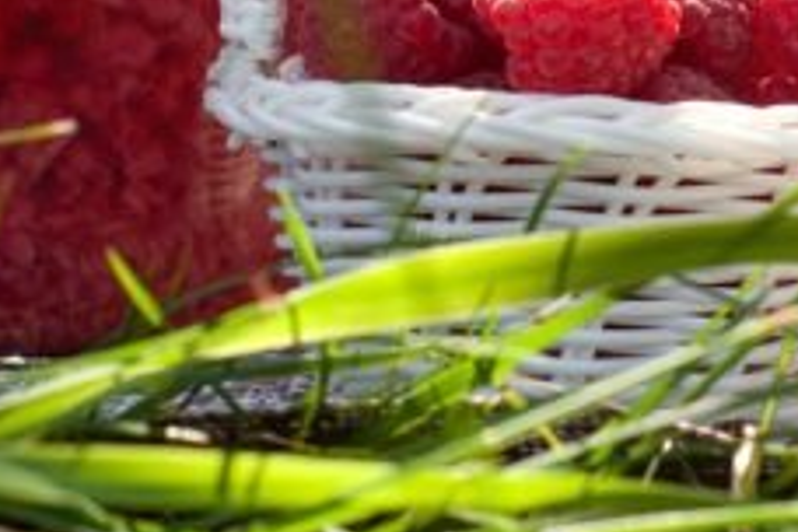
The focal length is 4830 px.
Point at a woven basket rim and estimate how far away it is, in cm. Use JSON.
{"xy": [575, 120], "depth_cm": 51.8}
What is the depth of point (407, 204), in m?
0.53
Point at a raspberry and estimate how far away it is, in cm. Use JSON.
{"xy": [579, 19], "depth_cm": 52.8}
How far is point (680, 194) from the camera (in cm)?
52.6
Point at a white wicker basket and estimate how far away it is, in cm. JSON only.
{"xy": [579, 138], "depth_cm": 51.6}
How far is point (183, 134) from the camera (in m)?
0.59
